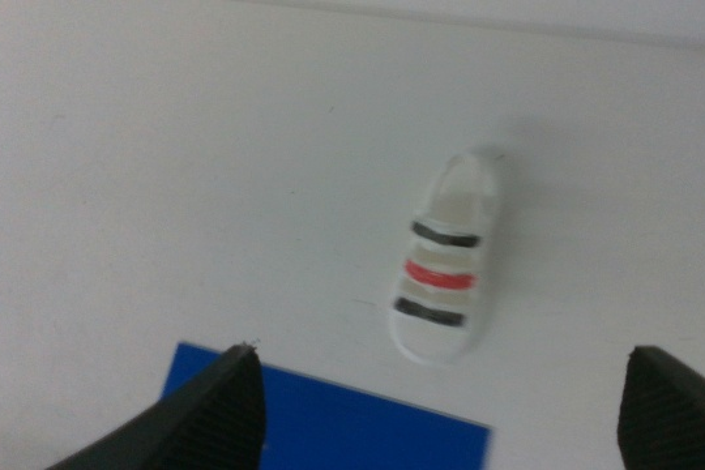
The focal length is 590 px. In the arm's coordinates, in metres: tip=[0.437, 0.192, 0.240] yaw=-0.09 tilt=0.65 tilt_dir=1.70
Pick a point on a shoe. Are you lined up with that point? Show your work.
Shoe: pixel (445, 273)
Going straight down, the gripper lands at: (488, 399)
Gap right in the picture ≈ -0.020 m
Gap up in the picture ≈ 0.068 m
Picture right, in the arm's axes = (cos(yaw), sin(yaw)) = (cos(-0.09), sin(-0.09)) = (0.996, -0.090)
Picture up, in the arm's axes = (-sin(yaw), cos(yaw)) = (0.090, 0.996)
Move = gap right × picture right + gap up × picture up = -0.020 × (0.996, -0.090) + 0.068 × (0.090, 0.996) = (-0.014, 0.070) m
Target = tip + move = (0.437, 0.192) + (-0.014, 0.070) = (0.423, 0.262) m
Distance to move = √((-0.014)² + 0.070²) = 0.071 m
Lined up (within 0.02 m)? 0.071 ≥ 0.02, so no
